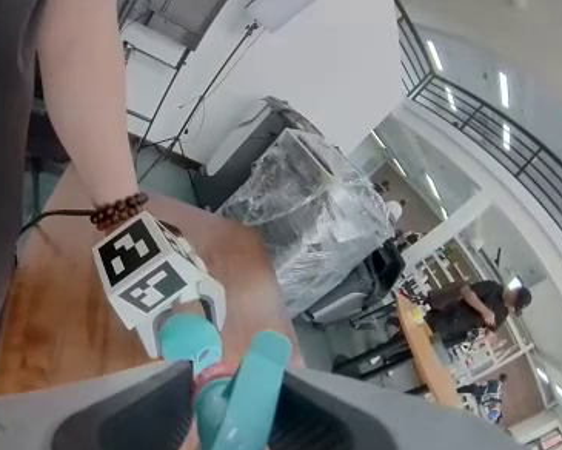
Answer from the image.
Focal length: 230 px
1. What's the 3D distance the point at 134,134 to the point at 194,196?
70.0 cm.
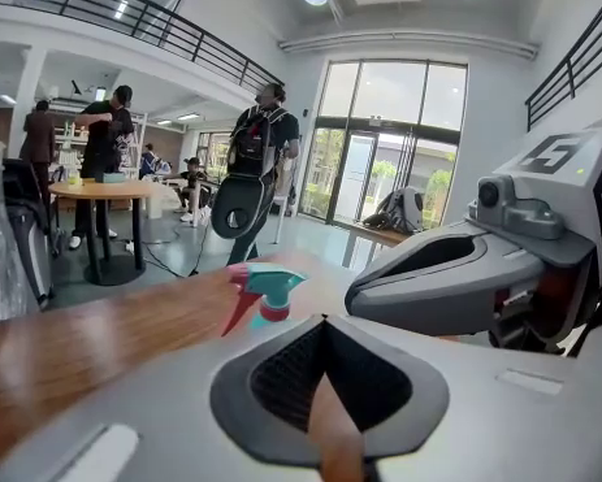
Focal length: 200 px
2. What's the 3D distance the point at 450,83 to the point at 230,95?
468.4 cm.
